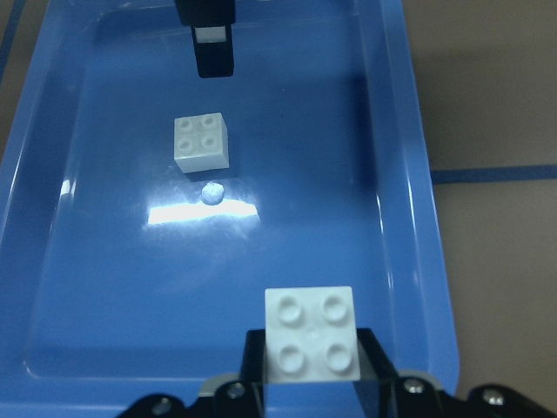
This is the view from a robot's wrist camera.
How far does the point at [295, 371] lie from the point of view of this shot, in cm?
It's 13.8 centimetres away.
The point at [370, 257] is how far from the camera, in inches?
Roughly 9.7 inches.
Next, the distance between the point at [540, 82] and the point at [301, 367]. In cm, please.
About 27.0 centimetres, straight-line.
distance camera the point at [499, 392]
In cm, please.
I'd say 10.5 centimetres.
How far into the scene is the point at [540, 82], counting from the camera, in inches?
I'd say 11.2 inches.
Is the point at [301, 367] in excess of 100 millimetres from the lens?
Yep
